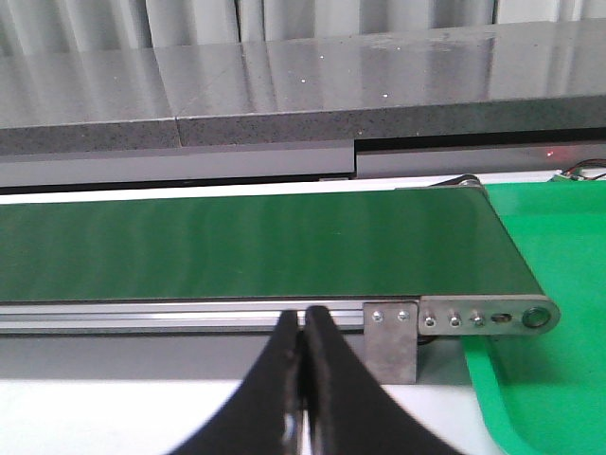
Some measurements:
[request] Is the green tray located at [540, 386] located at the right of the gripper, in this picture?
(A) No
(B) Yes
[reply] (B)
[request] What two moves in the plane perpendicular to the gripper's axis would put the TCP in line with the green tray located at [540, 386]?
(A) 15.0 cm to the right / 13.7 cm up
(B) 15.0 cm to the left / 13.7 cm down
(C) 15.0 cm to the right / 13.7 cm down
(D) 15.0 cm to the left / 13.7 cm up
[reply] (C)
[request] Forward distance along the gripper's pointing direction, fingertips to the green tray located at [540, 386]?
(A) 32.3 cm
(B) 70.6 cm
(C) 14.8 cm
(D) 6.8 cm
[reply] (C)
